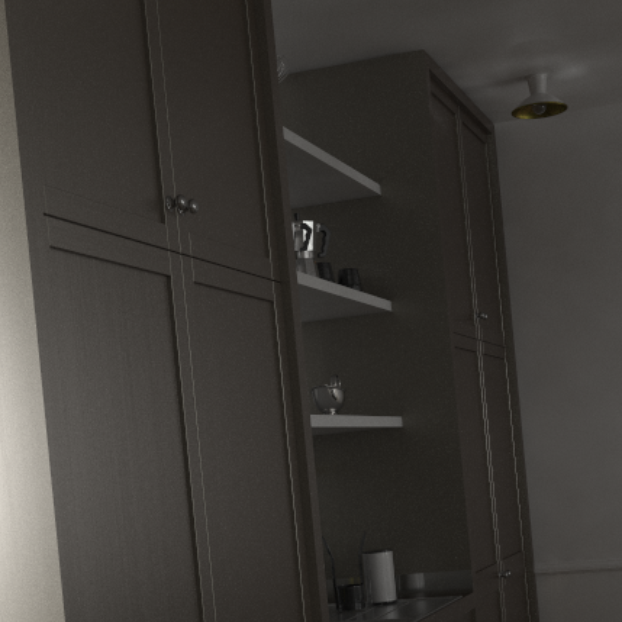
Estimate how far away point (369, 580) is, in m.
3.84
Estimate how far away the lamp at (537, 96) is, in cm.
447.8
